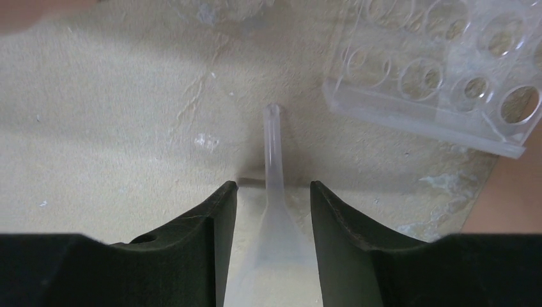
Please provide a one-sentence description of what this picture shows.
Two black gripper fingers are positioned on either side of a slender, translucent object above a pale, scuffed surface, with a clear plastic rack containing round holes at the upper right.

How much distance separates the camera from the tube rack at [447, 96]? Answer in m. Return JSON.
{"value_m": 0.129}

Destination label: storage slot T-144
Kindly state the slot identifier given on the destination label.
T-144

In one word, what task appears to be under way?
Grasping

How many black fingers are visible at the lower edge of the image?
Two fingers

